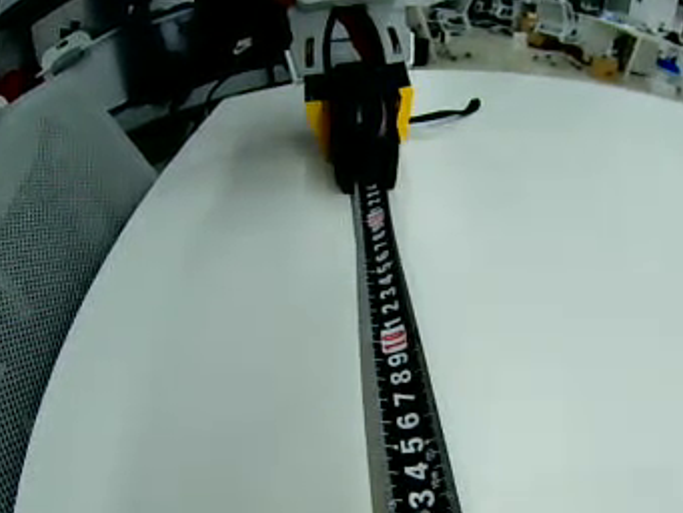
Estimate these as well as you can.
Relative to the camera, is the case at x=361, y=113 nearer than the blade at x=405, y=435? no
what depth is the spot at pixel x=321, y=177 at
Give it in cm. I'd say 32 cm.
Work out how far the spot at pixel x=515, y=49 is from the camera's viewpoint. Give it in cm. 370 cm or so.
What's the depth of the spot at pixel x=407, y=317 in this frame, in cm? Depth: 18 cm.
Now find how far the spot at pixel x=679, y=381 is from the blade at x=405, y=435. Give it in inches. Somewhere around 5 in.
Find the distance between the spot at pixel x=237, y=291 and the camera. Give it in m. 0.23 m or so.
